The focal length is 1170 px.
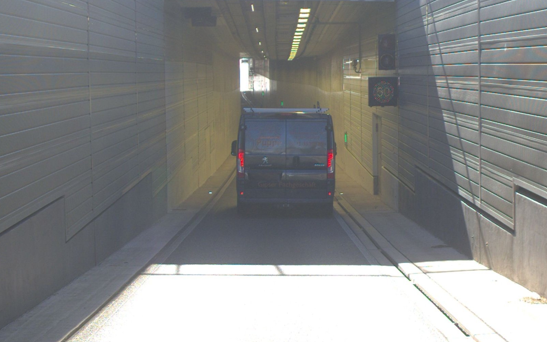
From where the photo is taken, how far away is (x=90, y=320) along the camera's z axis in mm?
10020

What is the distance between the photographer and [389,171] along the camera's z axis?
30.9m

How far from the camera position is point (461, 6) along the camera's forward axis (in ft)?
54.8

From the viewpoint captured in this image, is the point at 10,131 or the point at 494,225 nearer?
the point at 10,131

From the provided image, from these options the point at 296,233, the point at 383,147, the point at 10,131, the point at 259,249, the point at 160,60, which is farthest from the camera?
the point at 383,147

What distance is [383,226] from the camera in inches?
831

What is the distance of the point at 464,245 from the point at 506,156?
3.60 metres

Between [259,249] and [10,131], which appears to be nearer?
[10,131]

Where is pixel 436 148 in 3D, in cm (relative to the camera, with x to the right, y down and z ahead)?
(279, -38, 1997)

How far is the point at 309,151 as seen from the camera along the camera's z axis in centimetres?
2303

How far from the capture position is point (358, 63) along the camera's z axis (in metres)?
41.0

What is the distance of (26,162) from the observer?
10.4 metres

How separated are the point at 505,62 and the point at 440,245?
172 inches

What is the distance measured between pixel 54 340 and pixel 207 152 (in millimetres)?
24817

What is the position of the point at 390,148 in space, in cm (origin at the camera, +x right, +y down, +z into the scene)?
(308, -60, 3077)

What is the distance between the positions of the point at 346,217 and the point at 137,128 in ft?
21.4

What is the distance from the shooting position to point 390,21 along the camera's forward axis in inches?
1115

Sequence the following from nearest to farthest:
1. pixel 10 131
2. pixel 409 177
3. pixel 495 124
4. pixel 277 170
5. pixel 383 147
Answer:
pixel 10 131 < pixel 495 124 < pixel 277 170 < pixel 409 177 < pixel 383 147

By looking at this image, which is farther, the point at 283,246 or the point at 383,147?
the point at 383,147

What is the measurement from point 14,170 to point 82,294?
2221 millimetres

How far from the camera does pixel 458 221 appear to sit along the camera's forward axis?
682 inches

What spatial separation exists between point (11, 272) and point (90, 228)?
407cm

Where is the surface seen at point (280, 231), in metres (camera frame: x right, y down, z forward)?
(0.13, 1.05, 20.20)
